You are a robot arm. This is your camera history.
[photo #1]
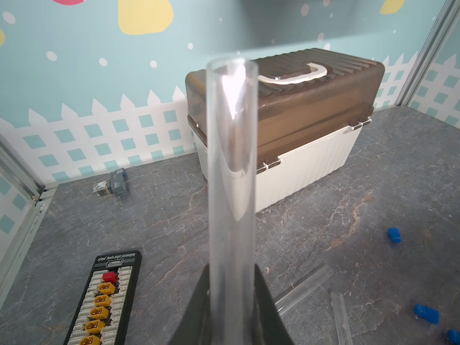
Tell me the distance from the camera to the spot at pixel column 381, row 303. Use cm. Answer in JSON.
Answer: {"result_cm": 27.0}
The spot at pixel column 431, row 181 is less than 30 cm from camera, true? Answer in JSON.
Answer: {"result": false}
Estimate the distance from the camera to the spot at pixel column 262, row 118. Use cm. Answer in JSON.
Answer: {"result_cm": 25.0}
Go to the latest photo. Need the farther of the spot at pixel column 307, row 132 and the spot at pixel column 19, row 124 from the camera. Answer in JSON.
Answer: {"result": "spot at pixel column 19, row 124"}
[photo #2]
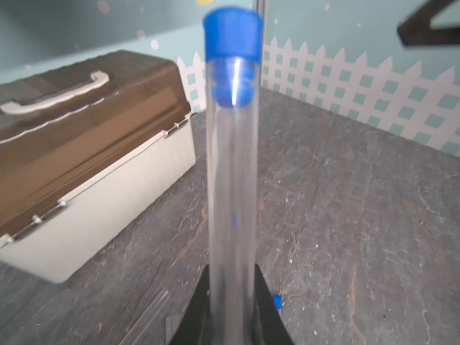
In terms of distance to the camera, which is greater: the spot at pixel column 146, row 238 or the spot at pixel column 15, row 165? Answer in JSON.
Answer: {"result": "spot at pixel column 146, row 238"}
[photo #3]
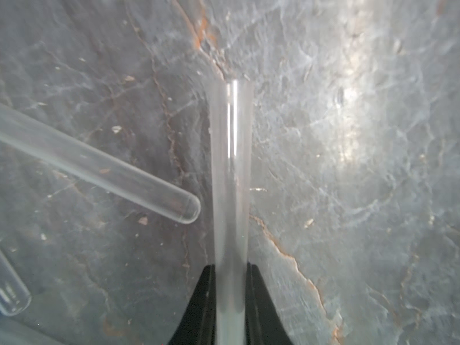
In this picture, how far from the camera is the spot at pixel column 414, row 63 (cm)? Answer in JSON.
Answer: {"result_cm": 7.1}
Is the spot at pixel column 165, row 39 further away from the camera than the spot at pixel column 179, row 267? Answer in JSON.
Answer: {"result": false}
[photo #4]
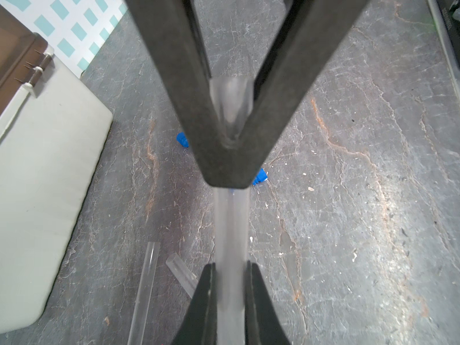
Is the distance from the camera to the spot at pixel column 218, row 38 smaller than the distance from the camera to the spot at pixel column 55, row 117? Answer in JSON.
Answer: {"result": false}
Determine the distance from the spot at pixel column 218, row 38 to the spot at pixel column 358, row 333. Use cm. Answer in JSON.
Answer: {"result_cm": 48.1}
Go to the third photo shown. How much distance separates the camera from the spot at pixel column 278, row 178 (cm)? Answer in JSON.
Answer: {"result_cm": 9.0}
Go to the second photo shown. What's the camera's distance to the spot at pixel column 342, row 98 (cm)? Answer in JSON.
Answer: {"result_cm": 62.7}
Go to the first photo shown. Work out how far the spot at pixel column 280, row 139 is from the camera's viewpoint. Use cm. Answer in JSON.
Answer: {"result_cm": 29.3}
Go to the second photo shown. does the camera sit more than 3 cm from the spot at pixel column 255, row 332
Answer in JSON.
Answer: {"result": true}
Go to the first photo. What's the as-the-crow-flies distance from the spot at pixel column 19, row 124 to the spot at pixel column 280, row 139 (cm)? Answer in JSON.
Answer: {"result_cm": 53.4}
